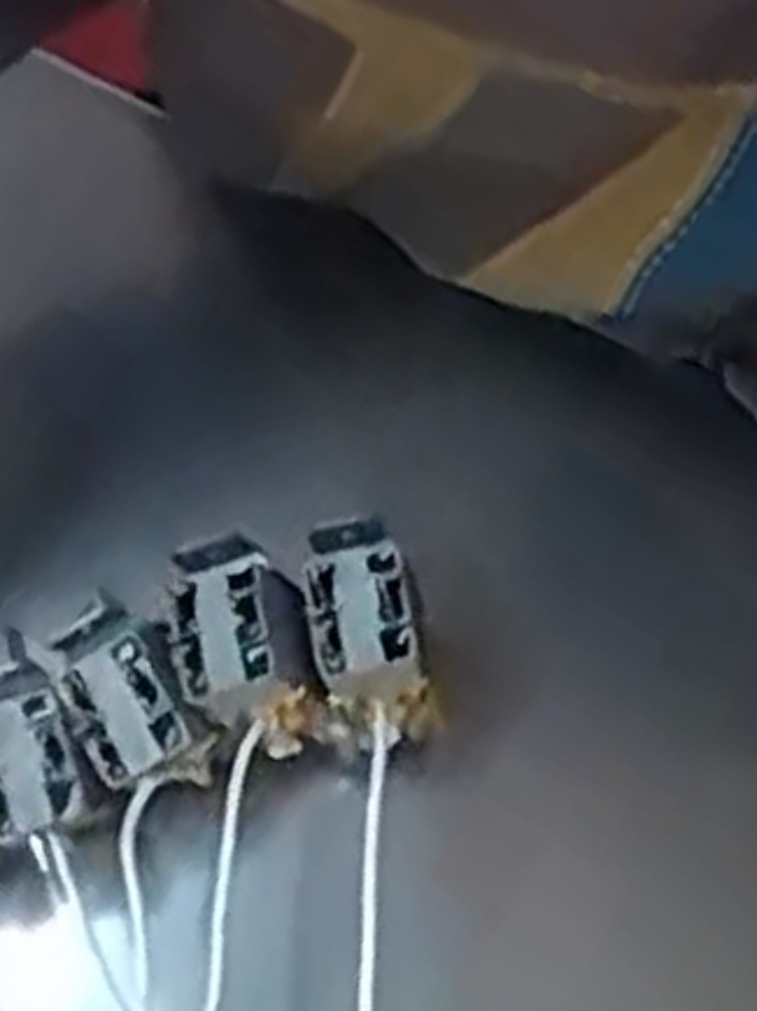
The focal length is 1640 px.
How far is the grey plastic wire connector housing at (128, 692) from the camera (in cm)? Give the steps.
Opposite edges: (76, 618), (160, 767)
Physical span ≈ 3.8 cm
Apparent span = √((160 − 76)² + (767 − 618)²) = 171 px
Depth = focal length × physical span ÷ apparent span = 1640 × 3.8 ÷ 171 = 36.4 cm
